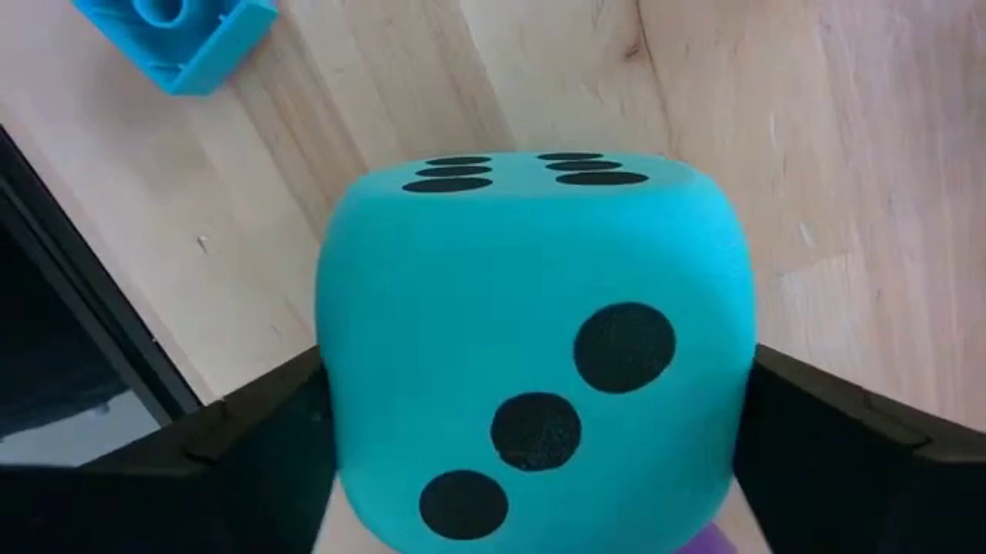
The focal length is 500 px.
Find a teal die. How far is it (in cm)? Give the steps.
Pixel: (535, 308)
Edge pixels: (324, 353), (752, 353)
Size in pixels = 752 - 324 = 428 px
Physical size ≈ 7.1 cm
Distance from the camera = focal length * physical size / size in pixels = 500 * 7.1 / 428 = 8.3 cm
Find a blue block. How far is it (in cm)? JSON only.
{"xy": [187, 39], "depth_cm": 12.0}
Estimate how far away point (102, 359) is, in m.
0.17
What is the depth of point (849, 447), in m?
0.07
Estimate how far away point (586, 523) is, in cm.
8.9
